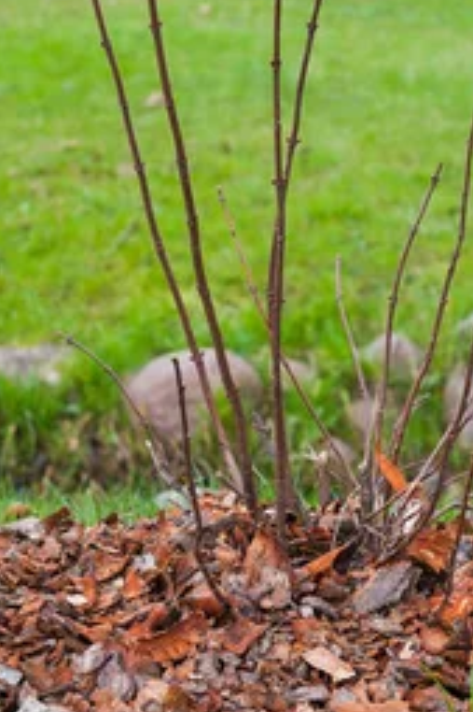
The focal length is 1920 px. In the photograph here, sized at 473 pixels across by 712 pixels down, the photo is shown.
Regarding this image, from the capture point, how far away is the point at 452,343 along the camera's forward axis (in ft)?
19.1

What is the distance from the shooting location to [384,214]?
6.73 meters

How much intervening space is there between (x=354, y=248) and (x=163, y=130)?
1467 mm

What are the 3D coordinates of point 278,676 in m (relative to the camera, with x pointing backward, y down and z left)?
(-2.97, 0.49, -0.07)

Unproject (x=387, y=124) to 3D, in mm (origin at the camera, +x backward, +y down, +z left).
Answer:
(-7708, -933, -611)

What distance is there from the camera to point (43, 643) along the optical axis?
122 inches

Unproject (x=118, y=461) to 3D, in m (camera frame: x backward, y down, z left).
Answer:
(-5.64, 0.31, 0.34)

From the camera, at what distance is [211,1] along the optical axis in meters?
10.1

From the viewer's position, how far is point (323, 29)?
956cm

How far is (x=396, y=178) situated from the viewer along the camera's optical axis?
23.2 ft

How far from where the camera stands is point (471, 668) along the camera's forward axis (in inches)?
117

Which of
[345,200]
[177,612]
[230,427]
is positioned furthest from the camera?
[345,200]

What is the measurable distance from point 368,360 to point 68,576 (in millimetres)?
2584

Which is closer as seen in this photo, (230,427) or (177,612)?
(177,612)

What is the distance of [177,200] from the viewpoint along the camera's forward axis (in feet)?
22.6

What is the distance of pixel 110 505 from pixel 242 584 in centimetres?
106

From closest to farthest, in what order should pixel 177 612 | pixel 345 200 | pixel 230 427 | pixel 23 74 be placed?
pixel 177 612, pixel 230 427, pixel 345 200, pixel 23 74

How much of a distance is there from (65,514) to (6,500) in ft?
3.64

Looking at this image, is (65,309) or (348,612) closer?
(348,612)

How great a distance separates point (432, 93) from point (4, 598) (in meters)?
5.26

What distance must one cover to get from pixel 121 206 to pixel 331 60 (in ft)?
7.37

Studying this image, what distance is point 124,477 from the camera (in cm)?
563

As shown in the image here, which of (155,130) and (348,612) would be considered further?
(155,130)
